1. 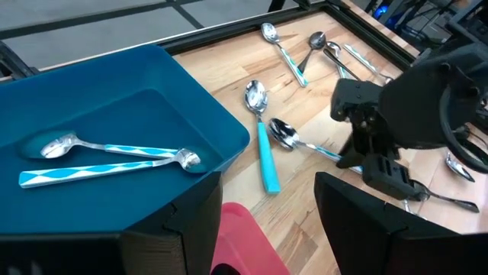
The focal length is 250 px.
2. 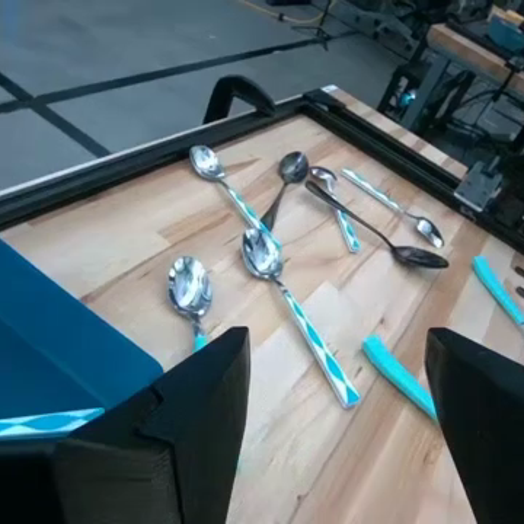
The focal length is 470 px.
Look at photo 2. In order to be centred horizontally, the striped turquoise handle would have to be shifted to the left.
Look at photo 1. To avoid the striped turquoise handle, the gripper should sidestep right.
